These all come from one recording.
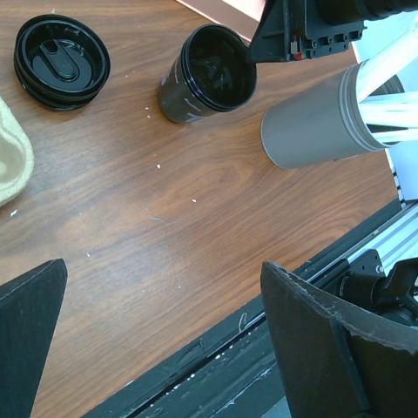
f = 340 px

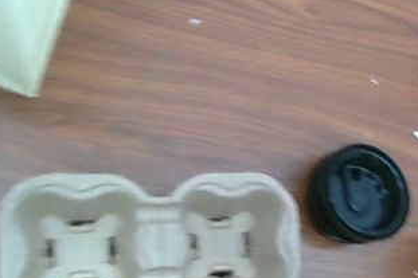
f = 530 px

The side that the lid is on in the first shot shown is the left.
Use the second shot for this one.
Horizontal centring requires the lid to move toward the left.
